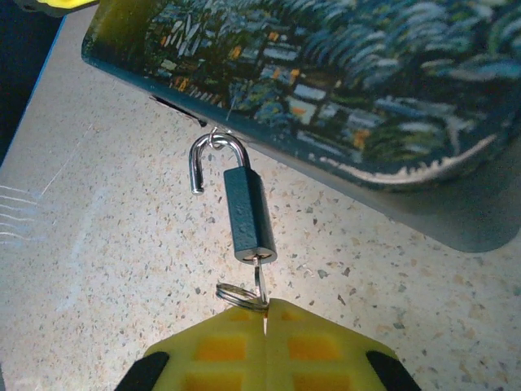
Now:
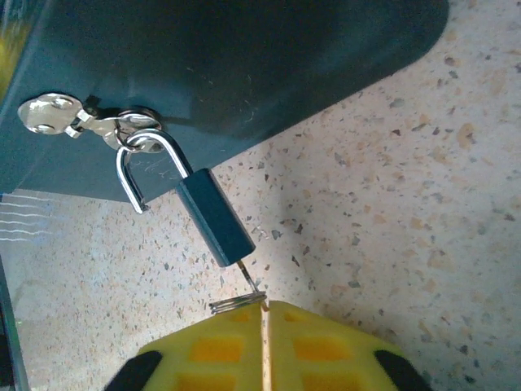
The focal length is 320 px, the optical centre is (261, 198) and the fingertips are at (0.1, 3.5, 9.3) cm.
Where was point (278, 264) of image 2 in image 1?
[323, 301]
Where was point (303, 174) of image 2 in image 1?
[352, 224]
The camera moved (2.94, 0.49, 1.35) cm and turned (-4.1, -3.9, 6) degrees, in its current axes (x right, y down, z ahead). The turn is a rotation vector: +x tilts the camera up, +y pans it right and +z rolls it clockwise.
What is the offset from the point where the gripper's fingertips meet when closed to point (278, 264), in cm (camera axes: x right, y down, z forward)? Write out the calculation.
Same point in image 1: (323, 301)
Lens distortion: small
Corrected for the turn = (323, 301) rotated by (4.1, 3.9, -6) degrees = (354, 270)
Disparity in x = 354 - 278 = 76 px
Pixels from centre = 354 - 261 = 93 px
Depth = (focal length · move right - pixels from centre · move ahead) / disparity = (320 · 2.94 - 93 · 1.35) / 76 = (940.8 - 125.55) / 76 = 815.25 / 76 = 10.7 cm
Right of the camera = (x - centre x) · depth / focal length = (278 - 261) · 10.7 / 320 = 0.6 cm
Down from the camera = (y - centre y) · depth / focal length = (264 - 198) · 10.7 / 320 = 2.2 cm
Offset = (right, down, depth) - fingertips = (0.6, 2.2, 10.7) - (0.1, 3.5, 9.3) = (0.5, -1.3, 1.4) cm
Would the fingertips close on that exact spot? no
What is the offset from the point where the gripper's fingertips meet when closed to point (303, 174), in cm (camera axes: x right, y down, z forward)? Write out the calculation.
Same point in image 1: (352, 224)
Lens distortion: small
Corrected for the turn = (352, 224) rotated by (4.1, 3.9, -6) degrees = (377, 190)
Disparity in x = 377 - 303 = 74 px
Pixels from centre = 377 - 261 = 116 px
Depth = (focal length · move right - pixels from centre · move ahead) / disparity = (320 · 2.94 - 116 · 1.35) / 74 = (940.8 - 156.6) / 74 = 784.2 / 74 = 10.6 cm
Right of the camera = (x - centre x) · depth / focal length = (303 - 261) · 10.6 / 320 = 1.4 cm
Down from the camera = (y - centre y) · depth / focal length = (174 - 198) · 10.6 / 320 = -0.8 cm
Offset = (right, down, depth) - fingertips = (1.4, -0.8, 10.6) - (0.1, 3.5, 9.3) = (1.3, -4.3, 1.3) cm
Would the fingertips close on that exact spot? no
